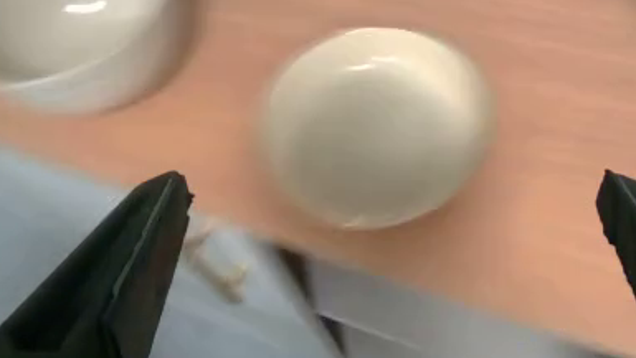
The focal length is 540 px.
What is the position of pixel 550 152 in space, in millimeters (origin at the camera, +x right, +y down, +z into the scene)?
(128, -14, 288)

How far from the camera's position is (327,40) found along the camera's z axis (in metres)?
0.337

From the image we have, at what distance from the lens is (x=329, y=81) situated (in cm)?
32.8

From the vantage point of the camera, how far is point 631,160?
0.925 ft

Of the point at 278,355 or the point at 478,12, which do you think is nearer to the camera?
the point at 478,12

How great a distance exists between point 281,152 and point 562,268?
0.524ft

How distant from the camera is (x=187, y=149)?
332 millimetres

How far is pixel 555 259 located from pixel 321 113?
0.152 m

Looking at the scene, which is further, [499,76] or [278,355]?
[278,355]

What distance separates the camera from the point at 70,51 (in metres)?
0.382

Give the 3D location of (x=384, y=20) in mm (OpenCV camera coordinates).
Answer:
(43, -102, 350)

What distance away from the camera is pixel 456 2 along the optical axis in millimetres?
350

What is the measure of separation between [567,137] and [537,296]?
0.310 ft

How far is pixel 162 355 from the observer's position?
1035 mm

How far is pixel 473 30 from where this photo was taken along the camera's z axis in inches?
13.20

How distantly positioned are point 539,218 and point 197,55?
0.767ft

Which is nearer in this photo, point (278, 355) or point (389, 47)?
point (389, 47)

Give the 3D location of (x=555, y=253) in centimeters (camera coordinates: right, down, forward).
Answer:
(11.9, 3.7, 26.1)

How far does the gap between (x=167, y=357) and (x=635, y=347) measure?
94.4 cm

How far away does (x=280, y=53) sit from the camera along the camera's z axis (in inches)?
13.75

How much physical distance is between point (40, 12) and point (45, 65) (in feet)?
0.141
